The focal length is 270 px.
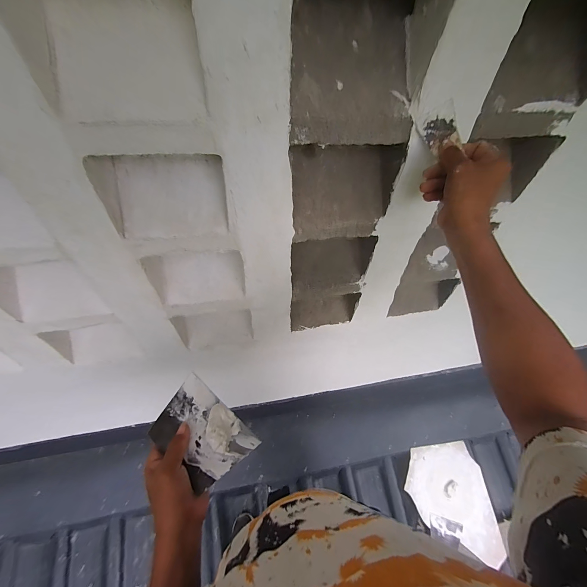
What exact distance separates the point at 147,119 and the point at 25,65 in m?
0.11

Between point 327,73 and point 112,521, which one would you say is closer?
point 327,73

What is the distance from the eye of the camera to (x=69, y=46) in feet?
0.97

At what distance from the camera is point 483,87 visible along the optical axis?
342 mm

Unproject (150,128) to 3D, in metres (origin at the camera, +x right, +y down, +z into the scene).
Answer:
(-0.169, -0.196, 0.321)

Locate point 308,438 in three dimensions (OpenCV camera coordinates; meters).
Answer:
(0.074, 0.698, 1.299)

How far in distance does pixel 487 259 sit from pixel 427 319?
39.03 inches

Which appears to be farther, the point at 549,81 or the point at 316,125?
the point at 549,81

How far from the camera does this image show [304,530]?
1.002 feet

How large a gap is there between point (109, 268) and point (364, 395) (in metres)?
1.23

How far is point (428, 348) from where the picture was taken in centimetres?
123.4

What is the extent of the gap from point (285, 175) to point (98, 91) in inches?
9.09

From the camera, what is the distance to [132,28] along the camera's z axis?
1.007 ft

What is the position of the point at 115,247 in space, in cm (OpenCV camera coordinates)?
(-28.4, -7.4, 42.9)

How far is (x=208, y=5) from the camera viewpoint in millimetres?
250

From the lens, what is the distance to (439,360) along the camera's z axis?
1228 millimetres

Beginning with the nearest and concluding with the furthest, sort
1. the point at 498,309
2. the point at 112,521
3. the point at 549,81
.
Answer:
the point at 498,309, the point at 549,81, the point at 112,521

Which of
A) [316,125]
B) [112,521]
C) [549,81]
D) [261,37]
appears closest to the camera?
[261,37]

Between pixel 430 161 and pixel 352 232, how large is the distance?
0.16m

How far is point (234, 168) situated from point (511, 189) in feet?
1.68

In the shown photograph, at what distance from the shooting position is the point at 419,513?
4.126 ft

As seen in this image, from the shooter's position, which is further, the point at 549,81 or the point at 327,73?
the point at 549,81

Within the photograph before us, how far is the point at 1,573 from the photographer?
3.610 feet
